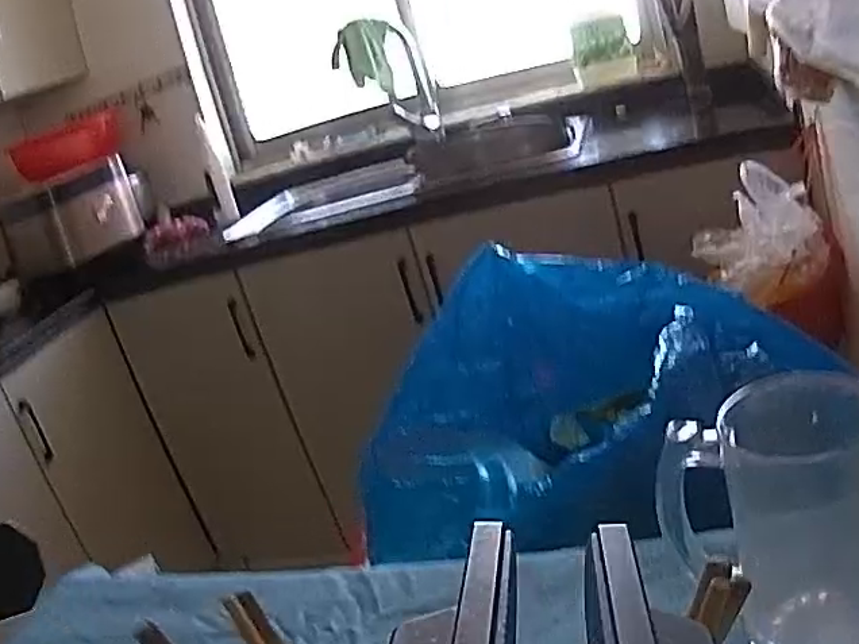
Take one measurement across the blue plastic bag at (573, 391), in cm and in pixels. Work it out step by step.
True size ≈ 43.0 cm
Edge pixels: (385, 410), (848, 365)
Size in the image = √((848 − 385)² + (410 − 365)²) = 465 px
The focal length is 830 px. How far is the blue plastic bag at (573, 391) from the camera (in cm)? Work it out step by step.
Depth = focal length × true size / size in the image = 830 × 43.0 / 465 = 76.8 cm
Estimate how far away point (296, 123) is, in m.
2.10
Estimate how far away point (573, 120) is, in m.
1.75
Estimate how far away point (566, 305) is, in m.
0.79
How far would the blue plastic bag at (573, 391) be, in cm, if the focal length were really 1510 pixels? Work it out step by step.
Depth = focal length × true size / size in the image = 1510 × 43.0 / 465 = 139.6 cm
